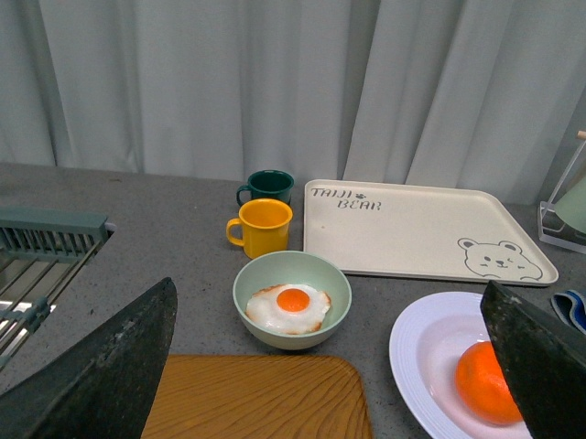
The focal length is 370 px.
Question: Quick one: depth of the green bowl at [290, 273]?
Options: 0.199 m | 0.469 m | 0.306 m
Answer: 0.469 m

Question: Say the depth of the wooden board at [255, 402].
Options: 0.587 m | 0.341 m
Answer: 0.341 m

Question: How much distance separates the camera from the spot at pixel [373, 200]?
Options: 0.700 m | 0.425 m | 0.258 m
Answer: 0.700 m

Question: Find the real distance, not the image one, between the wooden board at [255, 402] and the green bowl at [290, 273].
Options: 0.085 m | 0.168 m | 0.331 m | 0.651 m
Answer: 0.168 m

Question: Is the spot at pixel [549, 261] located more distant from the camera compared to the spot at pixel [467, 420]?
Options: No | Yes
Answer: Yes

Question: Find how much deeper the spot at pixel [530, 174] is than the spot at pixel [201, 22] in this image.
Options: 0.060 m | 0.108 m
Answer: 0.108 m

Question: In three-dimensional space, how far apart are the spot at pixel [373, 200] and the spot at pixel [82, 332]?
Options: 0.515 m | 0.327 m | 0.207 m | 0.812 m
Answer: 0.515 m

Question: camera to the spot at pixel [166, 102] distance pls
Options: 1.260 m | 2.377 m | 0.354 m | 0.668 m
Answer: 0.668 m

